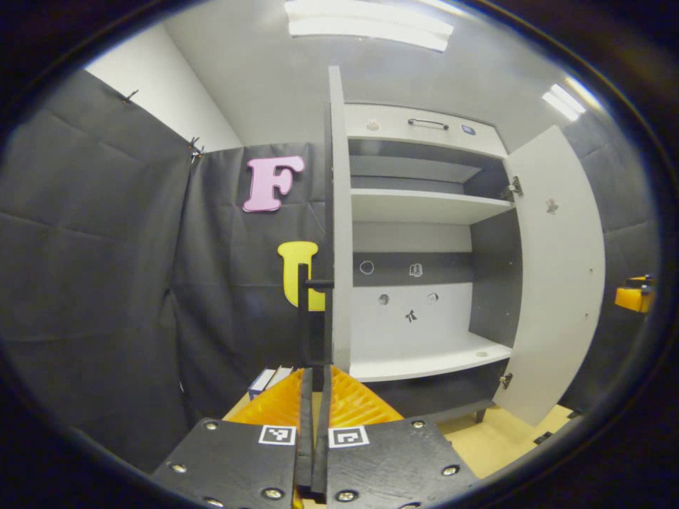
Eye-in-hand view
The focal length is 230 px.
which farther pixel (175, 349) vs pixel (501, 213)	pixel (175, 349)
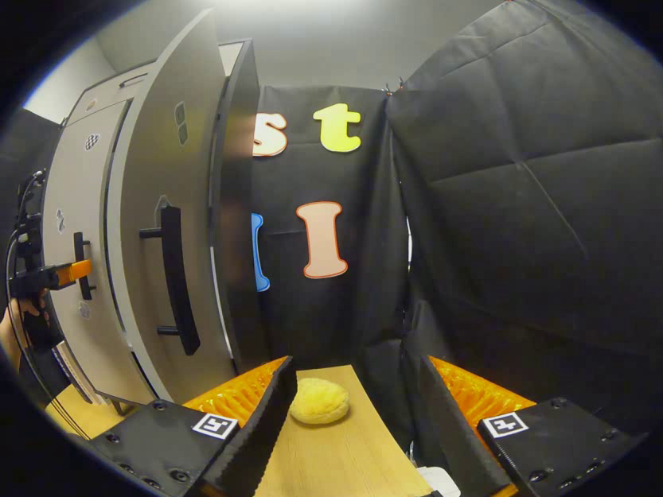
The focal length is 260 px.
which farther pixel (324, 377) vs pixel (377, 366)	pixel (377, 366)
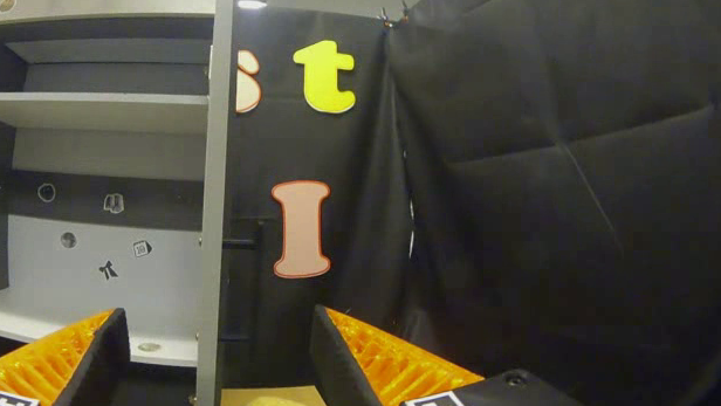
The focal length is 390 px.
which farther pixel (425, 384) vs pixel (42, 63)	pixel (42, 63)
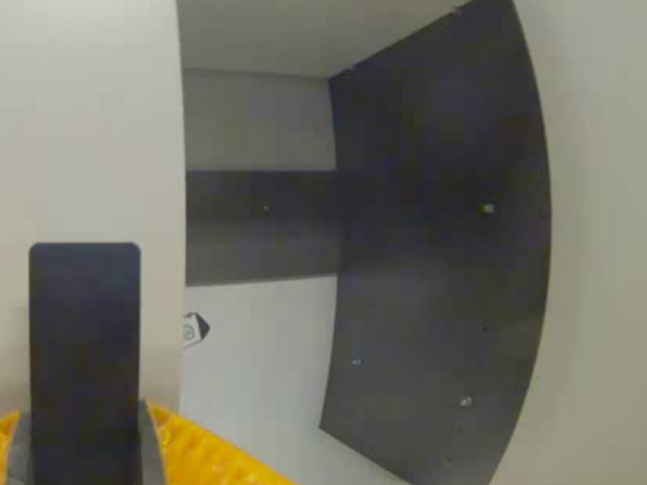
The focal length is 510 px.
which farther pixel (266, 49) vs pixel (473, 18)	pixel (266, 49)
